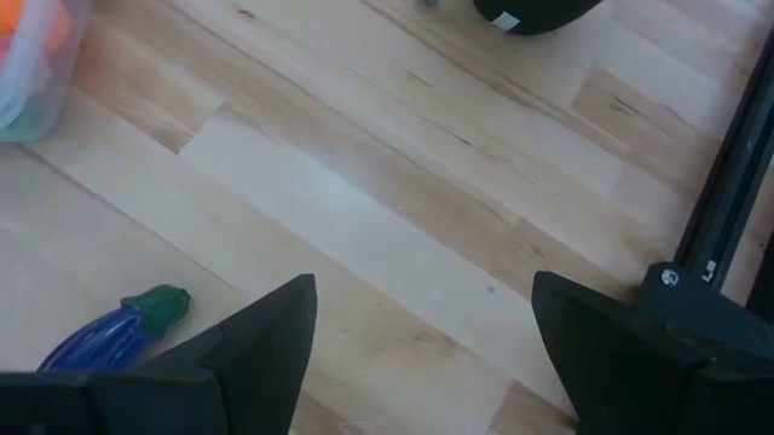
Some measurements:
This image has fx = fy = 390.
> How far across, left or right, is the green cap from the jaws, in centimetres? Format: JSON Use signs: + is right.
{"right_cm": -12.4}
> How far is the green cap in front of your fingers, counting only the direction they point, in centimetres? Format: JSON
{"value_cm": 7.3}
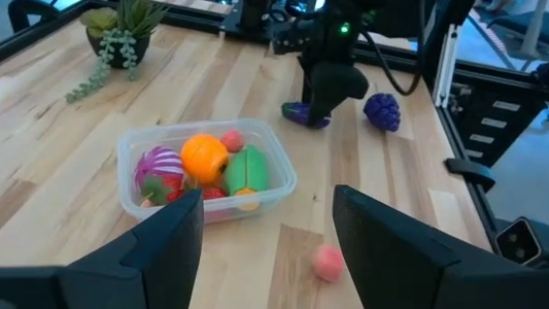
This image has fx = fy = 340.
> How far across, left or right, is the red toy strawberry at 163,191 from the jaws, in centimetres? Format: JSON Use signs: + is right.
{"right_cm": -7.9}
> How far is the red toy strawberry at 163,191 in front of your fingers, counting only the direction they point, in centimetres? Format: JSON
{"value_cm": 18.2}
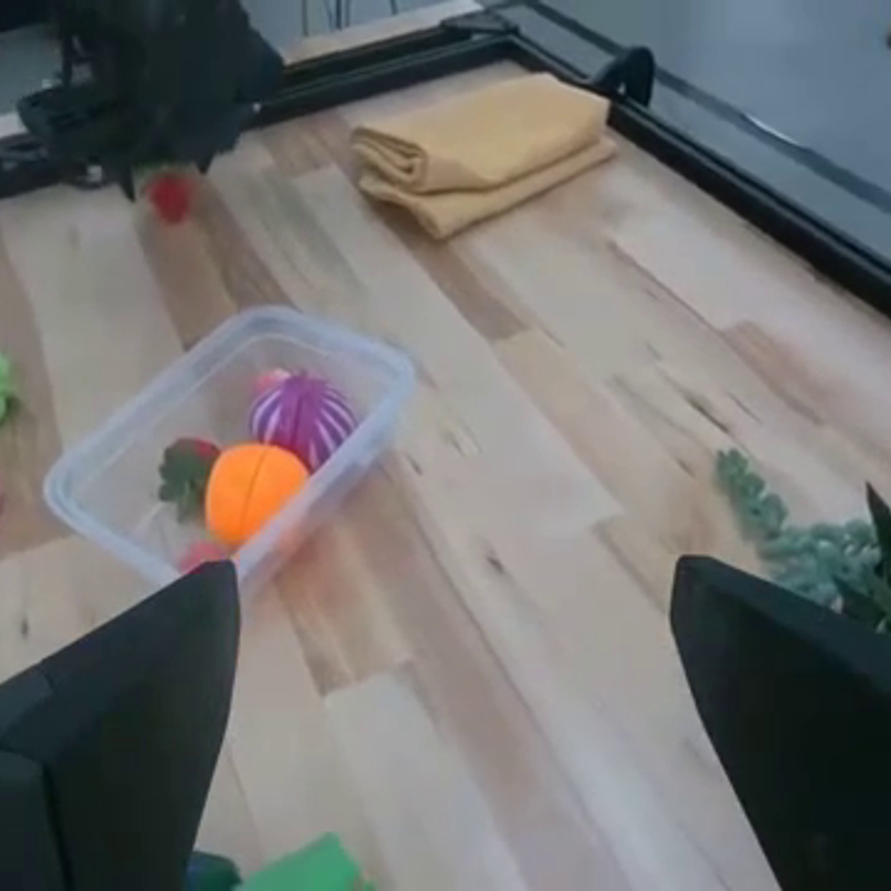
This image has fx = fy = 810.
> How far across, left or right, is the purple striped ball from the jaws, in centimetres? Format: JSON Count right as positive.
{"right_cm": -5.0}
> How far is the purple striped ball in front of your fingers, counting only the direction they point, in centimetres? Format: JSON
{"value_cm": 29.6}
